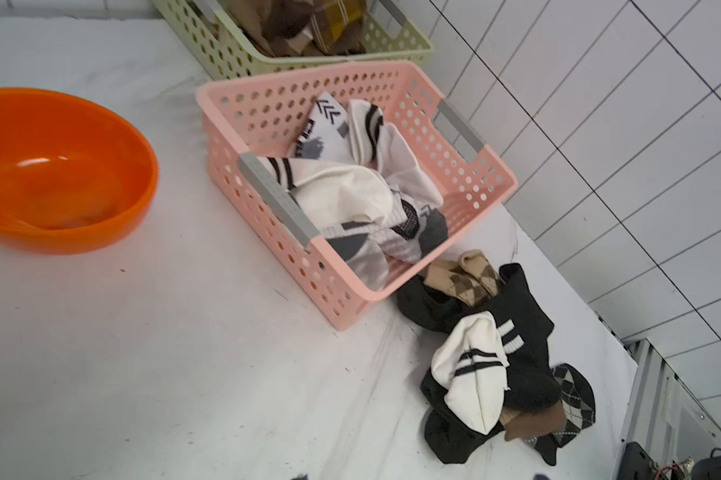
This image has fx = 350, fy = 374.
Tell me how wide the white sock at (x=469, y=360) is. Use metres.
Around 0.064 m
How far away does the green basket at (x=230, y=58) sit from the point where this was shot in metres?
Around 0.353 m
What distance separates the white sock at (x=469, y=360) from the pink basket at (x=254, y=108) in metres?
Around 0.289 m
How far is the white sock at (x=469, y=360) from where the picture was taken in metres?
Around 0.323 m
